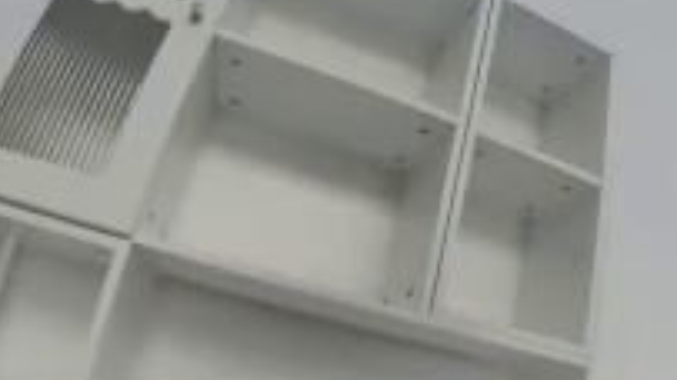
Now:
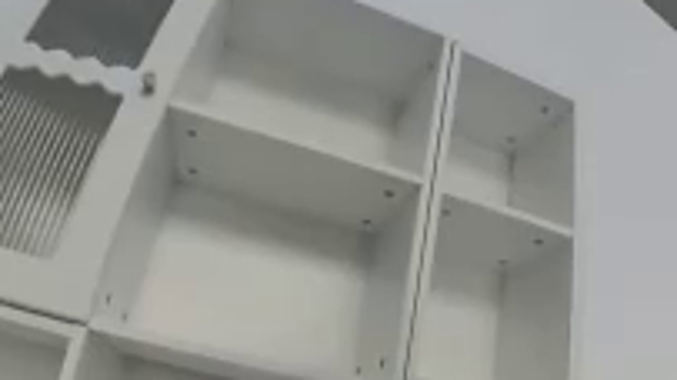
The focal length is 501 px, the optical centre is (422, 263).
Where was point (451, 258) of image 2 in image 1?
[481, 199]
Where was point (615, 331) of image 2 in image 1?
[634, 285]
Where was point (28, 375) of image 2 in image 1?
[68, 290]
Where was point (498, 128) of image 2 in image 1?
[534, 76]
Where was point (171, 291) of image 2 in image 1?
[209, 214]
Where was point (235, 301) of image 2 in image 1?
[269, 229]
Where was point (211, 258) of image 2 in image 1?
[248, 186]
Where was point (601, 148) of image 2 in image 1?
[634, 104]
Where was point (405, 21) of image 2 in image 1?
out of view
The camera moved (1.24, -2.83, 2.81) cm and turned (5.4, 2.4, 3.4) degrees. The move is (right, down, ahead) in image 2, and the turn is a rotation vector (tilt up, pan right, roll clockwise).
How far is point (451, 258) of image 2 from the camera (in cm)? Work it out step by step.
In image 1: (481, 199)
Lens distortion: small
With the camera's turn undone = (481, 199) rotated by (-5.4, -2.4, -3.4) degrees = (457, 244)
Disparity in y = 244 - 258 = -14 px
Pixels from centre = 244 - 263 = -19 px
Depth = (focal length × move down - pixels from centre × move ahead) / disparity = (501 × (-2.83) - (-19) × 2.81) / (-14) = (-1417.83 - (-53.39)) / (-14) = -1364.44 / (-14) = 97.5 cm
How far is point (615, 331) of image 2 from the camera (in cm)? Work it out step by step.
In image 1: (634, 285)
Lens distortion: too large to triangulate
Depth ≈ 109.7 cm
